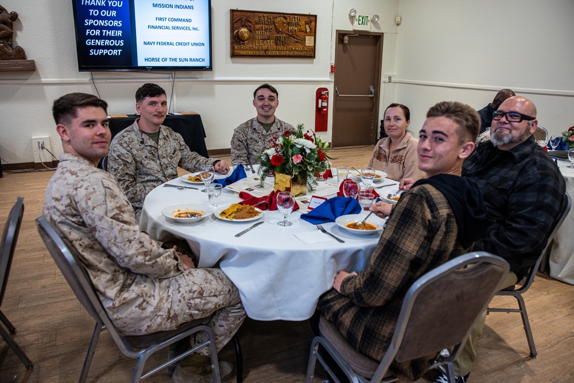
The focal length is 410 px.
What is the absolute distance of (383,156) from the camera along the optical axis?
10.4ft

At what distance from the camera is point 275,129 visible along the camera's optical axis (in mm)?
3484

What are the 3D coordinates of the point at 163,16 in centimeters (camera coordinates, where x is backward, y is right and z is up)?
(-587, -177, 252)

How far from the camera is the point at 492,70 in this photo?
600cm

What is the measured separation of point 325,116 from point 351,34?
60.6 inches

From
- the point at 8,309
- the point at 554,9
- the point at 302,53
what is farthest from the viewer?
the point at 302,53

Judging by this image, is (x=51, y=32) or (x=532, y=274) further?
(x=51, y=32)

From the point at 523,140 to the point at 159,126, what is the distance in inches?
88.4

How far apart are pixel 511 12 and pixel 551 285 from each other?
14.2 ft

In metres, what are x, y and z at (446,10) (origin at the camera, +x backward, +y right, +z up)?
(-6.72, 2.63, 2.99)

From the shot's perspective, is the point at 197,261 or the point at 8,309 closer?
the point at 197,261

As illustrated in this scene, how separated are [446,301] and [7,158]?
249 inches

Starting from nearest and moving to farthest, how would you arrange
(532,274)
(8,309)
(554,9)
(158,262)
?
(158,262) < (532,274) < (8,309) < (554,9)

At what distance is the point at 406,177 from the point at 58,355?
8.00 feet

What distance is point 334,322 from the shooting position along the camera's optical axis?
1.55 meters

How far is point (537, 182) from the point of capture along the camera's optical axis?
6.12 feet

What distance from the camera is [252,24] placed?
6535 mm

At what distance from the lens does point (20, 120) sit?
5.64 metres

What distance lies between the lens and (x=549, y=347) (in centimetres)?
226

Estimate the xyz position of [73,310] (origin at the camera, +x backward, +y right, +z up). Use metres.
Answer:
(-2.54, -1.34, -0.74)

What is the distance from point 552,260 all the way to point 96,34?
5855 mm

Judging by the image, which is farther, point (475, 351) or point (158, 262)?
point (475, 351)

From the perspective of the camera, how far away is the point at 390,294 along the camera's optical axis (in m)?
1.35
